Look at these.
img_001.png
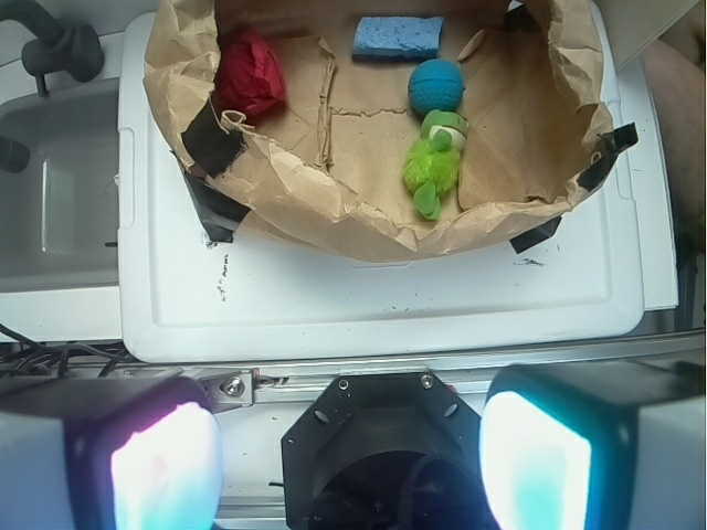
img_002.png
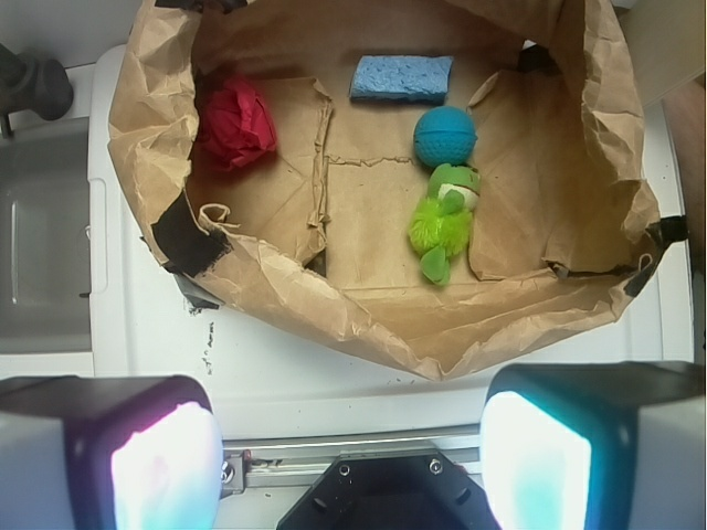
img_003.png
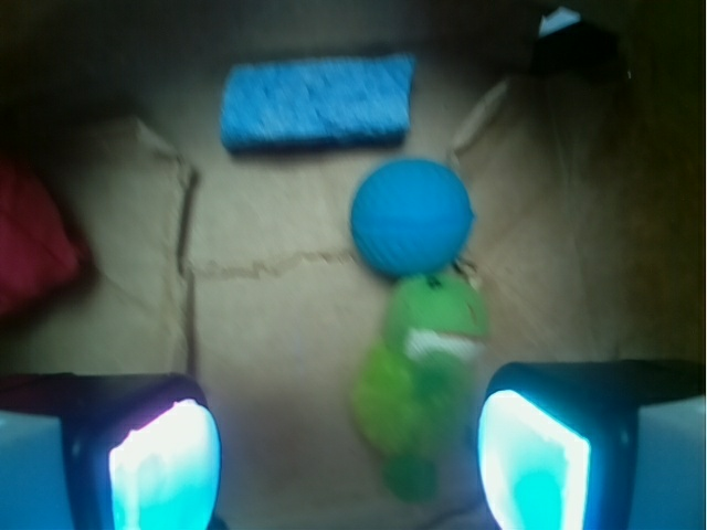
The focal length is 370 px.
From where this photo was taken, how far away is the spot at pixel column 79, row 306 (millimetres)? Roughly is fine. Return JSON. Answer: {"answer_mm": 129}
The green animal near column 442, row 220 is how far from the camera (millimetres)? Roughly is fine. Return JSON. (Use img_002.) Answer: {"answer_mm": 223}
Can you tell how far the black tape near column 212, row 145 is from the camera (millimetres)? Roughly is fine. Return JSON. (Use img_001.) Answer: {"answer_mm": 165}
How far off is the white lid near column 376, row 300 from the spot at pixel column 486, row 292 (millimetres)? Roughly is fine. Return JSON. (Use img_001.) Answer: {"answer_mm": 84}
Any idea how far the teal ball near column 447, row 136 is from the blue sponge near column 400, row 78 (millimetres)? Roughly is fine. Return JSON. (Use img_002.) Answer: {"answer_mm": 55}
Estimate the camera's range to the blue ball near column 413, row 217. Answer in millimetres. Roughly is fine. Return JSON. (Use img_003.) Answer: {"answer_mm": 105}
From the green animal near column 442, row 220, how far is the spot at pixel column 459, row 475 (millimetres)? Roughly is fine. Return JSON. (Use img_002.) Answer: {"answer_mm": 164}
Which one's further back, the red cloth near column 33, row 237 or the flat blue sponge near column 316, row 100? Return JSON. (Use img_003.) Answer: {"answer": "flat blue sponge"}
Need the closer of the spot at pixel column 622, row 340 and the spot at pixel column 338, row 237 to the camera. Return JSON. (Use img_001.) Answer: {"answer": "spot at pixel column 338, row 237"}
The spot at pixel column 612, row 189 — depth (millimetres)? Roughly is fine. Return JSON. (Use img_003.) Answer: {"answer_mm": 132}
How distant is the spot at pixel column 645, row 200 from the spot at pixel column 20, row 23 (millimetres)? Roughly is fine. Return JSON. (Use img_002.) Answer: {"answer_mm": 390}
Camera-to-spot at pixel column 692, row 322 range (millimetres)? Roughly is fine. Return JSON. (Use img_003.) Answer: {"answer_mm": 107}
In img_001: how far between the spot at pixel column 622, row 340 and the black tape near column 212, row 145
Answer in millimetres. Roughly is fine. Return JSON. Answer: {"answer_mm": 324}
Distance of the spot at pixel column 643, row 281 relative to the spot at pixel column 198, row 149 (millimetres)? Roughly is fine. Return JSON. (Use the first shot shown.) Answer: {"answer_mm": 333}
